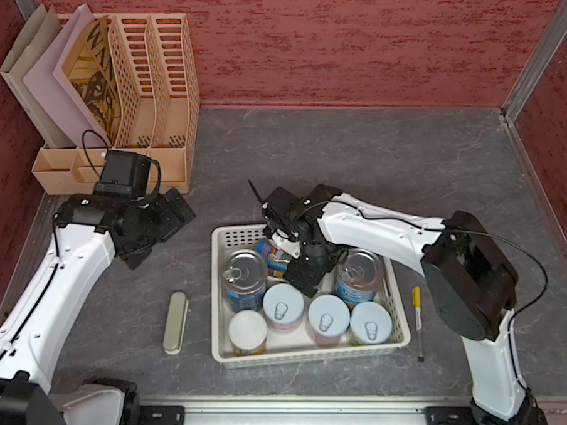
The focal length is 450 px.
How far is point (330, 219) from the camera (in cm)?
64.6
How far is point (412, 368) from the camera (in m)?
0.822
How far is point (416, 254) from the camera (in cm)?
53.9
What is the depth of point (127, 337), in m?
0.853
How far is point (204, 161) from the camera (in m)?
1.118
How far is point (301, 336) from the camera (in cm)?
85.6
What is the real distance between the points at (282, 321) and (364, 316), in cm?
14.8
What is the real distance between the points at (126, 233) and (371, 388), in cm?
52.7
